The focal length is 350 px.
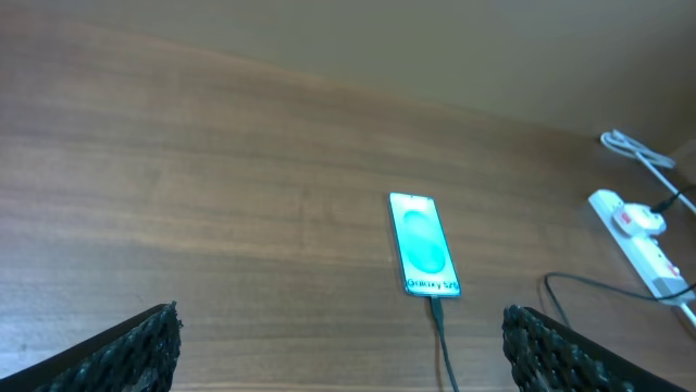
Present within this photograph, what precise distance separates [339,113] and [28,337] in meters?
0.458

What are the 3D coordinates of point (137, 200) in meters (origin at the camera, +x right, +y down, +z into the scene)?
(-0.219, 0.004, 0.364)

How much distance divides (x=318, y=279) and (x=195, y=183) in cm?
17.8

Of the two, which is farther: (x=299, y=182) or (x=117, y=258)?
(x=299, y=182)

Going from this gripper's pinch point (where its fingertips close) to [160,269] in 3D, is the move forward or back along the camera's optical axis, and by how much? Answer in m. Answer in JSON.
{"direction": "forward", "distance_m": 0.230}

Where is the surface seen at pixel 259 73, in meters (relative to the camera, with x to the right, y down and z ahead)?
(-0.148, -0.205, 0.583)

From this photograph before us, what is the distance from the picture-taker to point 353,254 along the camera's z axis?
0.403 metres

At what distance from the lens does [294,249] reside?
38.3cm

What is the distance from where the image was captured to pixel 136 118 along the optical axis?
439 millimetres

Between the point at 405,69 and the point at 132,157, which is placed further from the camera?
the point at 405,69

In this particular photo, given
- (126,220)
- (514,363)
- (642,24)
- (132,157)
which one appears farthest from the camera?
(642,24)

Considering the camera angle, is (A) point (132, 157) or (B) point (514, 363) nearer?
(B) point (514, 363)

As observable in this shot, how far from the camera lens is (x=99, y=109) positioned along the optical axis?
430 millimetres

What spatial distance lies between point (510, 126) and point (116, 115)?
2.296 feet

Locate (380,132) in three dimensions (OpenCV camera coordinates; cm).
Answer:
(5.2, -10.6, 57.9)

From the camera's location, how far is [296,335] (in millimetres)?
323

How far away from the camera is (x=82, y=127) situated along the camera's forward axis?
404 mm

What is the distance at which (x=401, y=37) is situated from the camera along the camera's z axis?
0.600 m

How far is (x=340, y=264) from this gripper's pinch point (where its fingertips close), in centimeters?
29.7

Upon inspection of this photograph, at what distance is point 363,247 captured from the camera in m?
0.414

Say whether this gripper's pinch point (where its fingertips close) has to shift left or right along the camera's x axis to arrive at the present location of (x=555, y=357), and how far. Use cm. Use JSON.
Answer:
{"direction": "right", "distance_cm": 4.6}

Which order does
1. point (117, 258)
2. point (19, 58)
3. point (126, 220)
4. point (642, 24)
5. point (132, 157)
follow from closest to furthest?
1. point (117, 258)
2. point (126, 220)
3. point (132, 157)
4. point (19, 58)
5. point (642, 24)

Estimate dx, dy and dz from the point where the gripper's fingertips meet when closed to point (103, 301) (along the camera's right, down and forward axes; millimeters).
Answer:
(-205, 53, 198)

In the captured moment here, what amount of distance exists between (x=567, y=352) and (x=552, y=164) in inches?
28.24

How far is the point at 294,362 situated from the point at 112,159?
29.5 centimetres

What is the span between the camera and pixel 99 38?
51.7 cm

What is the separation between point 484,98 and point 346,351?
586 millimetres
